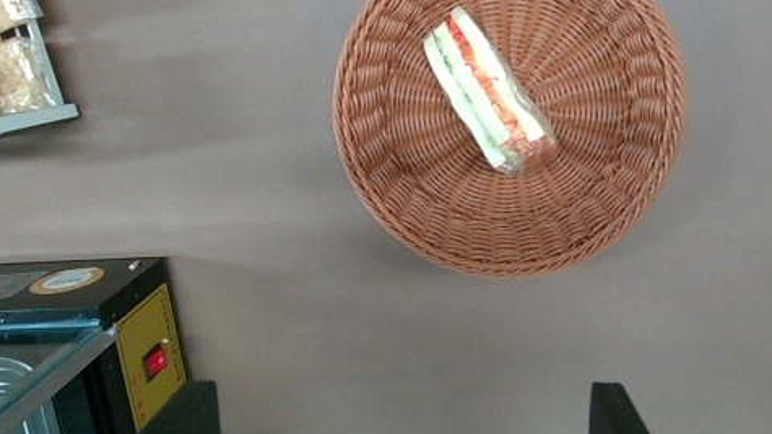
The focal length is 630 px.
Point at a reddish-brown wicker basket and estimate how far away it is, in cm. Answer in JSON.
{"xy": [584, 36], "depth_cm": 54.9}
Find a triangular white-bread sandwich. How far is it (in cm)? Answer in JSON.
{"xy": [511, 132], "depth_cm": 46.1}
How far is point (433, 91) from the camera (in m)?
0.571
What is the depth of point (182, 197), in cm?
62.0
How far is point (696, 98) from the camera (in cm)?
57.1
